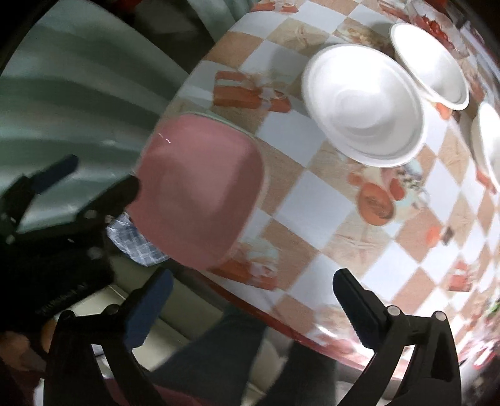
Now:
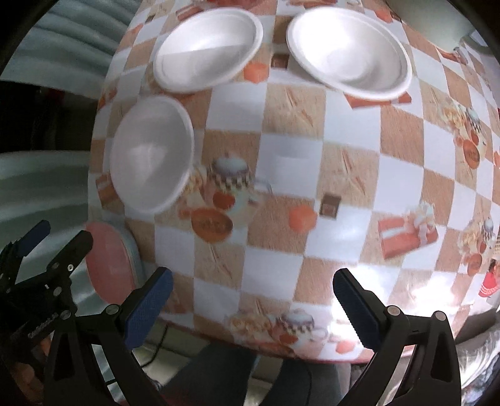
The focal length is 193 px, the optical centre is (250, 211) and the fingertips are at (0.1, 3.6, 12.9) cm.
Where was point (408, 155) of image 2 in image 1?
[484, 226]
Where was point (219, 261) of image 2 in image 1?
[359, 245]
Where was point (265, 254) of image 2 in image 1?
[400, 253]
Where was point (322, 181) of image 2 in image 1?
[451, 216]
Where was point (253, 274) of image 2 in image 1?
[382, 267]
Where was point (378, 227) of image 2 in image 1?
[456, 265]
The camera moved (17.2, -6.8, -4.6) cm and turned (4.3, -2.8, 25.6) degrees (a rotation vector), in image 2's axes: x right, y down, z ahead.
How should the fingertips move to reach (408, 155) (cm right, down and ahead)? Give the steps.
In image 1: (484, 226)
Lens distortion: too large to triangulate
Depth by eye ≈ 15.1 cm
Right of the camera ≈ 17.3 cm
Down from the camera ≈ -6.2 cm
Offset = (right, down, depth) − fingertips = (17.3, -6.2, 15.1) − (0.1, 3.6, 12.9) = (17.2, -9.8, 2.2) cm
Would the fingertips close on that exact spot? no
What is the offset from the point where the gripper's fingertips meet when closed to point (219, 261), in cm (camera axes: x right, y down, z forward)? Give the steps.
In image 1: (359, 245)
Lens distortion: too large to triangulate
Depth by eye ≈ 22.0 cm
Right of the camera ≈ -3.6 cm
Down from the camera ≈ 5.9 cm
Offset = (right, down, depth) − fingertips = (-3.6, 5.9, 22.0) − (0.1, 3.6, 12.9) = (-3.7, 2.3, 9.1) cm
Would the fingertips close on that exact spot? no
